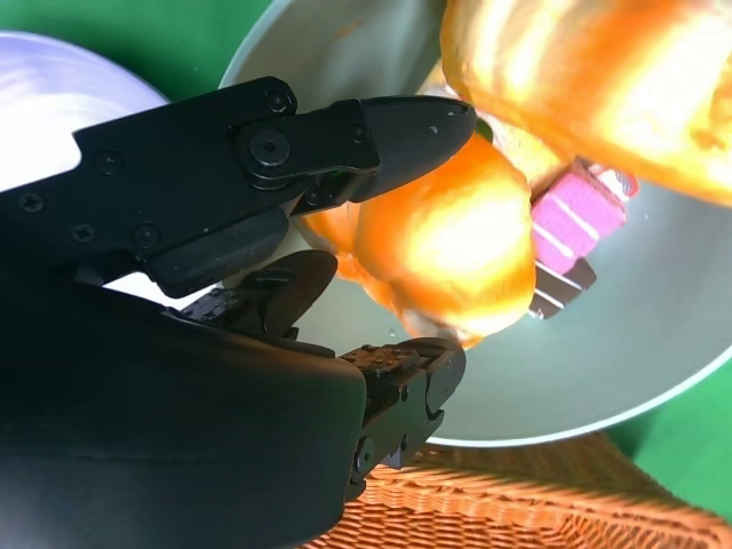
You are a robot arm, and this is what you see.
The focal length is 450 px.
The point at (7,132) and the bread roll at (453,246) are 24cm apart.
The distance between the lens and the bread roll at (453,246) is 14cm.
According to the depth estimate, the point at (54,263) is 6cm from the camera.
